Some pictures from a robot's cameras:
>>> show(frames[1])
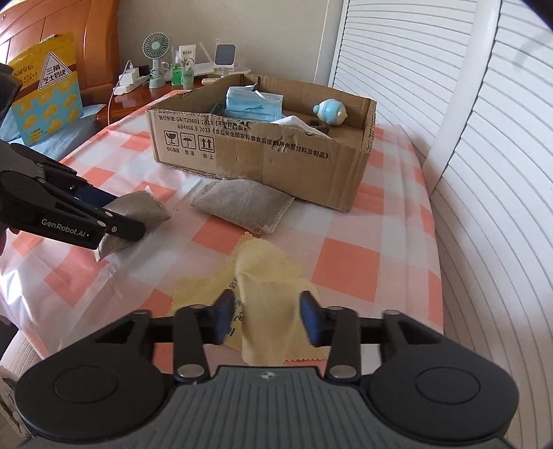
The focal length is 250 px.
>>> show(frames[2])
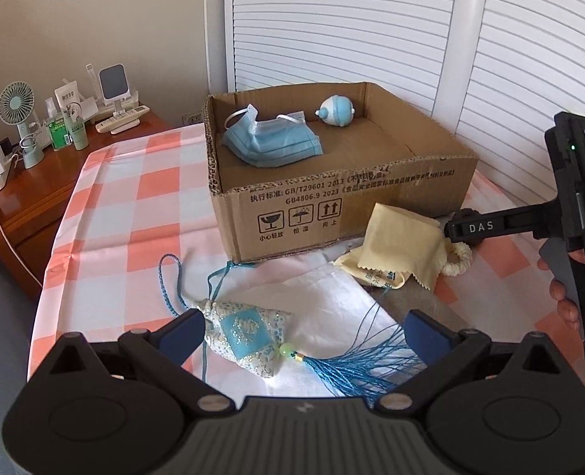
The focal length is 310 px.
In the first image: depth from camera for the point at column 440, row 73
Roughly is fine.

about 33 cm

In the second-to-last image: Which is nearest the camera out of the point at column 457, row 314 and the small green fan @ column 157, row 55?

the point at column 457, row 314

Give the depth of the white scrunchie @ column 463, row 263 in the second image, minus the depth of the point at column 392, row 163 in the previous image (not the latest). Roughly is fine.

-10 cm

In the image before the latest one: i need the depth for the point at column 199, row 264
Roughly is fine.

about 21 cm

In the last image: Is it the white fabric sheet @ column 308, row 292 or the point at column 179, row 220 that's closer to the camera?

the white fabric sheet @ column 308, row 292

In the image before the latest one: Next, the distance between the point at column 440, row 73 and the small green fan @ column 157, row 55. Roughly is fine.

about 85 cm

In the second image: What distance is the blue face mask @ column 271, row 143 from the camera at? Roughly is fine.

about 32 cm

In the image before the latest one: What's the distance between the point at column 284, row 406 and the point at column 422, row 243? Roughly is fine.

about 26 cm

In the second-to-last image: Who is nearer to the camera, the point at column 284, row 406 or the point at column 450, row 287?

the point at column 284, row 406

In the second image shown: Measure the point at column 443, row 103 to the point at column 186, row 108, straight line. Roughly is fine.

about 85 cm

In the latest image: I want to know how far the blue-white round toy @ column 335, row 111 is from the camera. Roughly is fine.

about 41 cm

